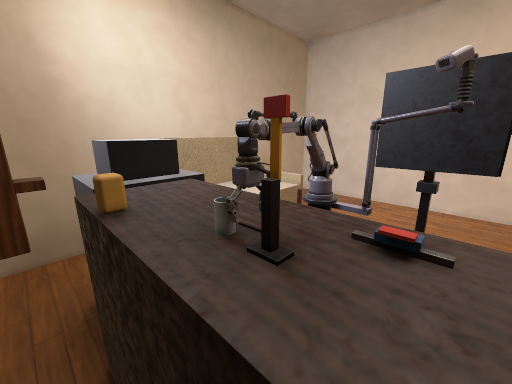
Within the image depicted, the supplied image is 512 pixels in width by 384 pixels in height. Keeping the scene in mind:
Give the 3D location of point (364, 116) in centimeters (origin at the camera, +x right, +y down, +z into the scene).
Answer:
(195.2, -135.8, 414.3)

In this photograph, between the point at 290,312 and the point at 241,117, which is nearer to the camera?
the point at 290,312

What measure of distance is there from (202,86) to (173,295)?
10.518 ft

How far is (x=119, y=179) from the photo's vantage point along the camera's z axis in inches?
30.56

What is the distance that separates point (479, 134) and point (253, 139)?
4.135ft

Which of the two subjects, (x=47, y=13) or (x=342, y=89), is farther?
(x=342, y=89)

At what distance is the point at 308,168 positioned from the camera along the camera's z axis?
513.3cm

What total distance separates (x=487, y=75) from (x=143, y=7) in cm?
303.3

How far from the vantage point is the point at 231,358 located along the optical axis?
0.295m

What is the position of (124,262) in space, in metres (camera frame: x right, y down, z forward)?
(-0.338, 0.181, 0.591)

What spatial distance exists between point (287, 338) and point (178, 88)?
10.311ft

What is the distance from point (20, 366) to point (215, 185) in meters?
1.442

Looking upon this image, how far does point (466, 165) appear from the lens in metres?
1.195

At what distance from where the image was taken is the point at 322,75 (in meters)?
4.541

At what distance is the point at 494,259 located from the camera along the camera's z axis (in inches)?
19.09

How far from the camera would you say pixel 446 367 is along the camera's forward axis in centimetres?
26.2

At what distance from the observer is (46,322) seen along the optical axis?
153.7cm

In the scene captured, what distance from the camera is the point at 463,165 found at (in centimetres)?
120.3

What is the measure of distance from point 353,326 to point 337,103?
475.2 cm

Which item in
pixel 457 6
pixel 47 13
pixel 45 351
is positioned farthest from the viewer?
pixel 457 6

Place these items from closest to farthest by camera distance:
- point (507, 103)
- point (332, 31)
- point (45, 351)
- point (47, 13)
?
point (507, 103)
point (45, 351)
point (47, 13)
point (332, 31)

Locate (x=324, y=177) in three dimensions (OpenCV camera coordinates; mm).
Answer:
(328, -69, 1102)

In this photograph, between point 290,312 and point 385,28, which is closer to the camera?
point 290,312
